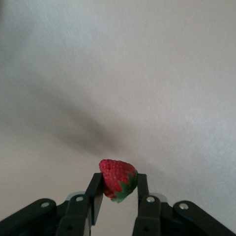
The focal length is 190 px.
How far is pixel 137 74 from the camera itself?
201 millimetres

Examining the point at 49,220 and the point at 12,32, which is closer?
the point at 49,220

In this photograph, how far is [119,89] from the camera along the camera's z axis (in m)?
0.205

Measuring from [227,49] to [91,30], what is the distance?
142 millimetres

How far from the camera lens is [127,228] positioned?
0.232 meters

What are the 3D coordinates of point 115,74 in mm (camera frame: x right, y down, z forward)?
(-3, -46, 203)

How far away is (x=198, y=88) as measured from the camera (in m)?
0.198

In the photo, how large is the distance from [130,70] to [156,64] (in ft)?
0.090

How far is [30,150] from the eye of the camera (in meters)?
0.224

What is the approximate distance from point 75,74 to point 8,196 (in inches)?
6.57

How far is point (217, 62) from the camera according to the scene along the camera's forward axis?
193 mm

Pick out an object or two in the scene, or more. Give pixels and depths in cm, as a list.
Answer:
- red strawberry (117, 179): 14.6 cm

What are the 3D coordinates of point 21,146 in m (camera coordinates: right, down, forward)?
(-0.109, 0.032, 0.224)

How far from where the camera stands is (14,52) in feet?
0.678

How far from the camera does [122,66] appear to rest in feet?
0.659

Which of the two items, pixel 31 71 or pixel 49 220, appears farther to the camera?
pixel 31 71

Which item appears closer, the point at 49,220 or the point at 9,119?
the point at 49,220

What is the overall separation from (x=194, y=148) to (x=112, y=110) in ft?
0.332
